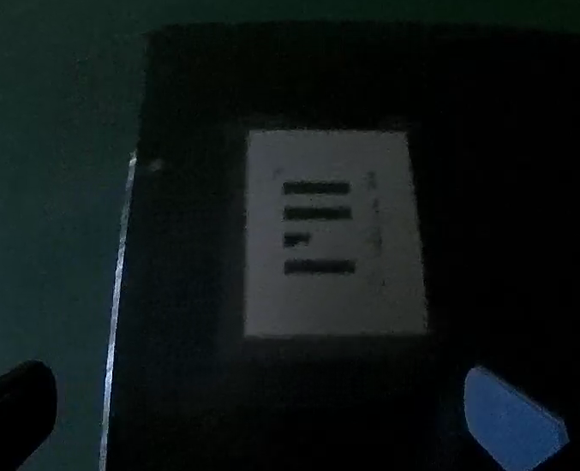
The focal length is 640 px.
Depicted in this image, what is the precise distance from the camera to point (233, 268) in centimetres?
16.9

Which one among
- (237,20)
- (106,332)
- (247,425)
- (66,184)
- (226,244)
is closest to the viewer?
(247,425)

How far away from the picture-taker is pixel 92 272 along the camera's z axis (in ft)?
0.76

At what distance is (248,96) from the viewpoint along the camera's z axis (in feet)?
0.64

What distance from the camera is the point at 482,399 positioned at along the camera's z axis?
4.75 inches

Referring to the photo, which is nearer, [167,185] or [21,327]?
[167,185]

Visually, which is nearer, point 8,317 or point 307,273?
point 307,273

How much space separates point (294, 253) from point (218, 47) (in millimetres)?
79

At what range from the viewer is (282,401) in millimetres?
153

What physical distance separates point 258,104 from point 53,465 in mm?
138

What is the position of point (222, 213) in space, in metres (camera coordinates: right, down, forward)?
(-0.019, -0.006, 0.176)

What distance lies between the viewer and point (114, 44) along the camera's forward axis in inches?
11.23

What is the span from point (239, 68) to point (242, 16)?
10.5 cm

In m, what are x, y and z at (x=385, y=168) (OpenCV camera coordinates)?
(0.028, -0.019, 0.184)

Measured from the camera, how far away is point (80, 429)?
0.669 feet

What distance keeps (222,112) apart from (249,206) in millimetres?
34

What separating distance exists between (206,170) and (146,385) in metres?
0.06

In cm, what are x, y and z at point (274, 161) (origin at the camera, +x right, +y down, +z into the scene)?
(-0.4, -2.1, 18.4)

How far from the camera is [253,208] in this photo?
17.7 cm

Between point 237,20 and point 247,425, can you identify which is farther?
point 237,20

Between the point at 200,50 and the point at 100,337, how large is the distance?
106 millimetres

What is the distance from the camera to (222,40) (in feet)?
0.68

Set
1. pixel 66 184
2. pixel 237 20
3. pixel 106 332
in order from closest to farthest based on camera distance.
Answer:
pixel 106 332 → pixel 66 184 → pixel 237 20
